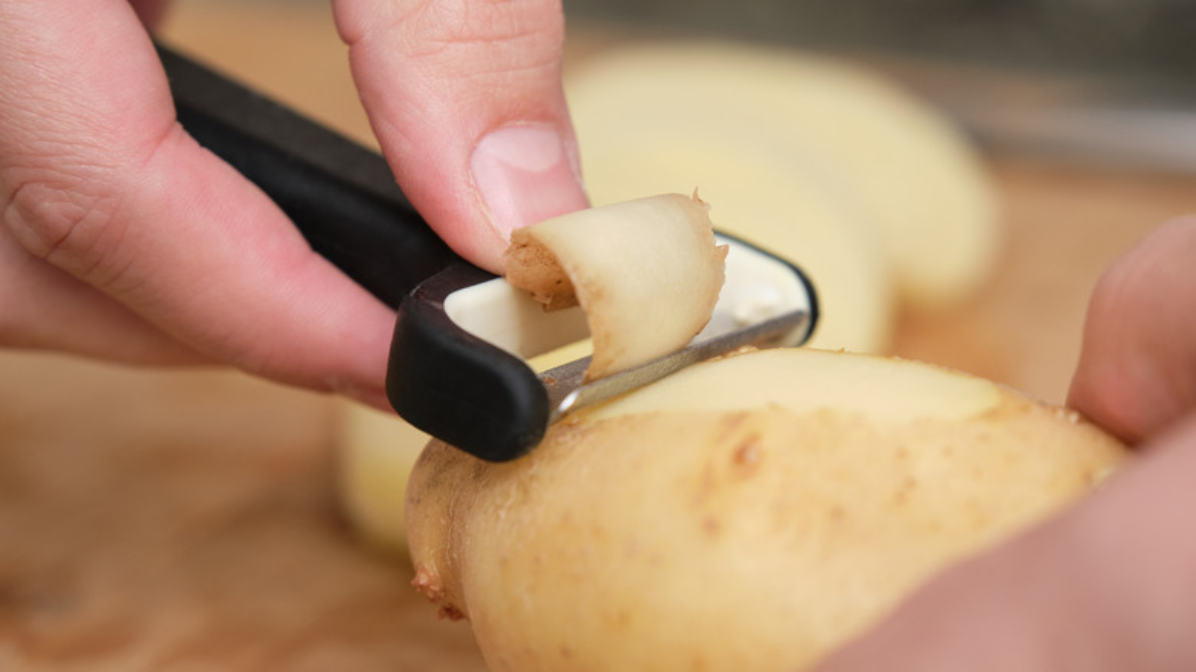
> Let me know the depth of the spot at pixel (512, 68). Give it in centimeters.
26
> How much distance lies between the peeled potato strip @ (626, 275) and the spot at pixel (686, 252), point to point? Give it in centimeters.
1
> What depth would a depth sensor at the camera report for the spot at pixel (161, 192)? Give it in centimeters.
26
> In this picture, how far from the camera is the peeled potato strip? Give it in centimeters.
22
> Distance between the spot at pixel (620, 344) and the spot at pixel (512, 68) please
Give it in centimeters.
6
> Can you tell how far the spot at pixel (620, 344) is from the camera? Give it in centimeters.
23
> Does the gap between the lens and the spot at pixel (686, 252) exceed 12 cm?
Yes.
